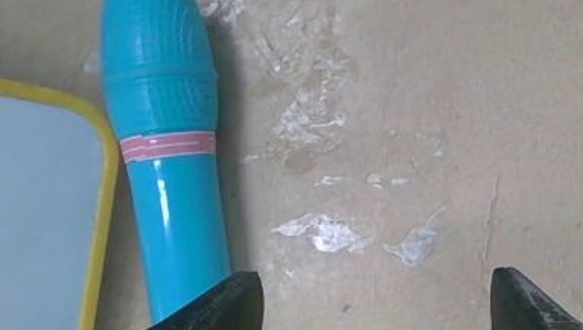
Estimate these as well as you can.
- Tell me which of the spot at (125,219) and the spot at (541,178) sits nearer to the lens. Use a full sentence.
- Of the spot at (125,219) and the spot at (541,178), the one in front from the camera's view is the spot at (541,178).
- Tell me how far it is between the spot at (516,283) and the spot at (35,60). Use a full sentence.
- The spot at (516,283) and the spot at (35,60) sit about 264 mm from each other.
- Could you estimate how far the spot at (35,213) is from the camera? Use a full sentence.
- From the viewpoint of this photo, the spot at (35,213) is 266 mm away.
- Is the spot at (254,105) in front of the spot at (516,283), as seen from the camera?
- no
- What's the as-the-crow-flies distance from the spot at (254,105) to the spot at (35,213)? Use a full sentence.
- As the crow flies, the spot at (254,105) to the spot at (35,213) is 96 mm.
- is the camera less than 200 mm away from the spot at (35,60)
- no
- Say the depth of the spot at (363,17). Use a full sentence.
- The spot at (363,17) has a depth from the camera of 288 mm.
